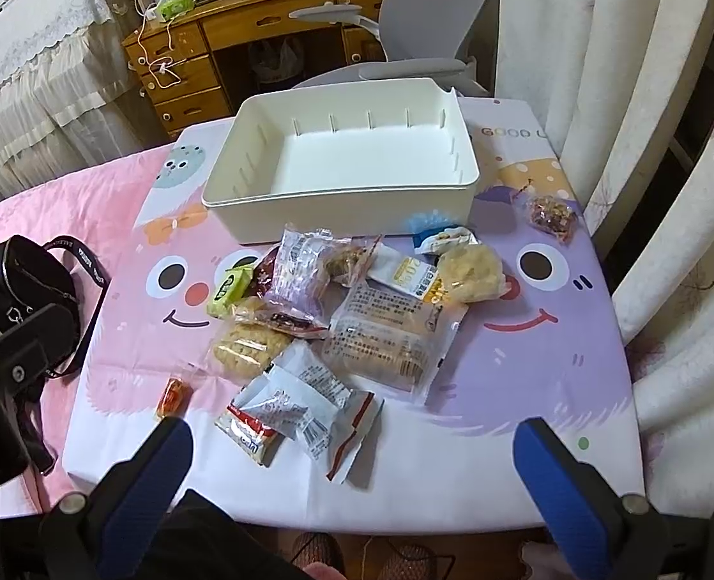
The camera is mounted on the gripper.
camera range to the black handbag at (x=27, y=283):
53.7 cm
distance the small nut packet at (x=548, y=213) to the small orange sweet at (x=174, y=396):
48.1 cm
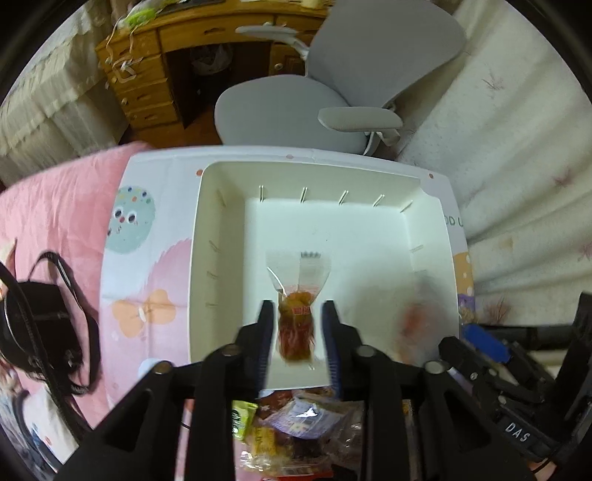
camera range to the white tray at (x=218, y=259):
29.2 cm
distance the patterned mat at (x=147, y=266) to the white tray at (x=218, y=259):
11.3 cm
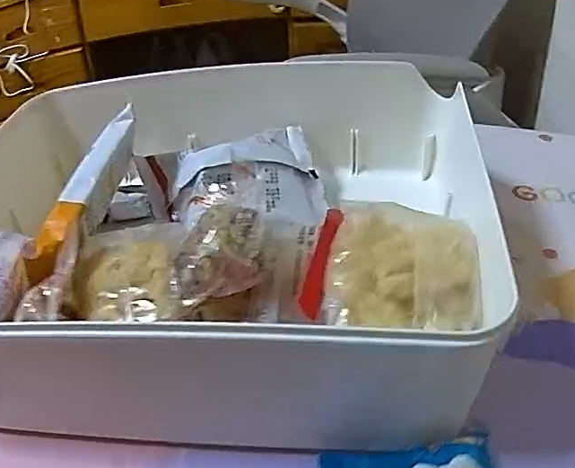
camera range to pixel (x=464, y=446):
20.6 cm
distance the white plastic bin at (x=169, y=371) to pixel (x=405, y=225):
12.0 cm
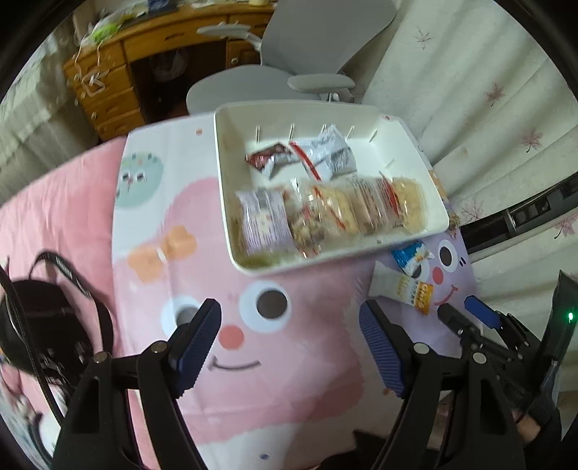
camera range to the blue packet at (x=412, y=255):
31.8 cm
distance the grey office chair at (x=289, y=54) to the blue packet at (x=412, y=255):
82.2 cm
